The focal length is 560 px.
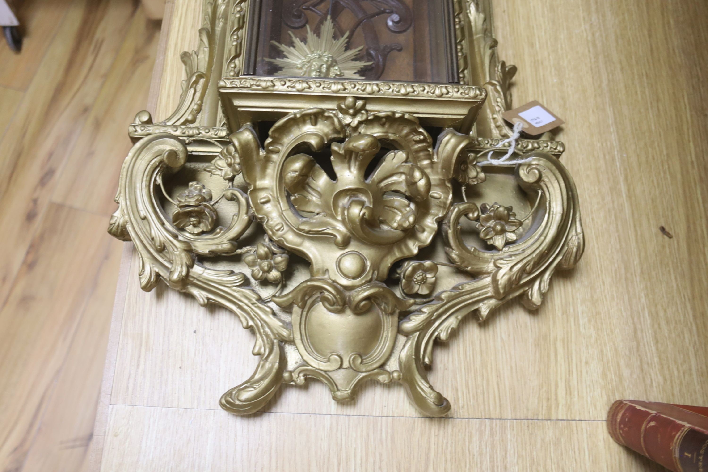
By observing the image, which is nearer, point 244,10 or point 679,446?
point 679,446

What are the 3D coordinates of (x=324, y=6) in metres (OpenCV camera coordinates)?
(-0.03, -0.26, 0.64)

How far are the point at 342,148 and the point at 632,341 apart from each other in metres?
0.44

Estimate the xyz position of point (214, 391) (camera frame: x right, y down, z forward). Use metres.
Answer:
(-0.16, 0.17, 0.62)

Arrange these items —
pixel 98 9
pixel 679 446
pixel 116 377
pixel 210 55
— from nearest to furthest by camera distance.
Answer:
pixel 679 446 < pixel 116 377 < pixel 210 55 < pixel 98 9

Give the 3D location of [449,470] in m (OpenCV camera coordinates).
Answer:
(0.11, 0.26, 0.62)

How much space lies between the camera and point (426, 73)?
59cm

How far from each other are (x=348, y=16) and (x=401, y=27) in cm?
6

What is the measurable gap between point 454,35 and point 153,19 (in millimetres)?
629

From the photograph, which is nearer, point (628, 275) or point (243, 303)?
point (243, 303)

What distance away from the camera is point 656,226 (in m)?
0.75

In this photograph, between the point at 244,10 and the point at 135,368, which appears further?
the point at 244,10

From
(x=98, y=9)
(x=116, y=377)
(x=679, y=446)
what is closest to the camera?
(x=679, y=446)

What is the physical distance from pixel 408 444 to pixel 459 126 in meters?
0.35

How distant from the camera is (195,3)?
0.82 m

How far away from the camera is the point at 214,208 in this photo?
0.64 meters

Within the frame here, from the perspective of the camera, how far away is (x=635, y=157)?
2.54 ft

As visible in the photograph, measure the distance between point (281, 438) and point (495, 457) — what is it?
240 millimetres

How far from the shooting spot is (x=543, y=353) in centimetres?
67

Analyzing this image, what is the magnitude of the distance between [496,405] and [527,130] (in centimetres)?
35

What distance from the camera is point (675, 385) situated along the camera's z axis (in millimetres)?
681

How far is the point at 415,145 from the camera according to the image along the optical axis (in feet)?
1.94

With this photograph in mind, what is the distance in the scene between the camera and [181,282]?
0.60 meters
